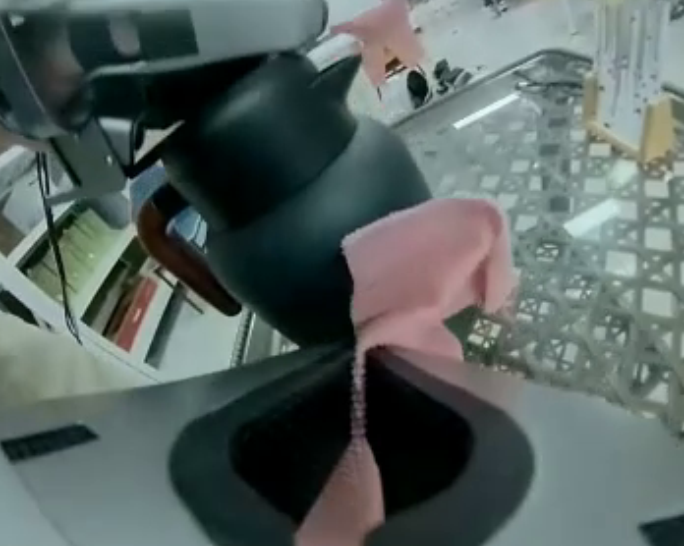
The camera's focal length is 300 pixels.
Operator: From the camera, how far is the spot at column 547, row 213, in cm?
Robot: 25.0 centimeters.
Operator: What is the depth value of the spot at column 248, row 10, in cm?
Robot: 8.5 centimeters.
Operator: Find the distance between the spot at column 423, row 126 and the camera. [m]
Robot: 0.459 meters.
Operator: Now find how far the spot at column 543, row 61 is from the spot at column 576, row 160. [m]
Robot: 0.288 meters.
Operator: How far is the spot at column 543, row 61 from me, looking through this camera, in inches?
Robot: 14.5 inches.
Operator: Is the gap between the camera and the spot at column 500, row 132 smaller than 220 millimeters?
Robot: No.
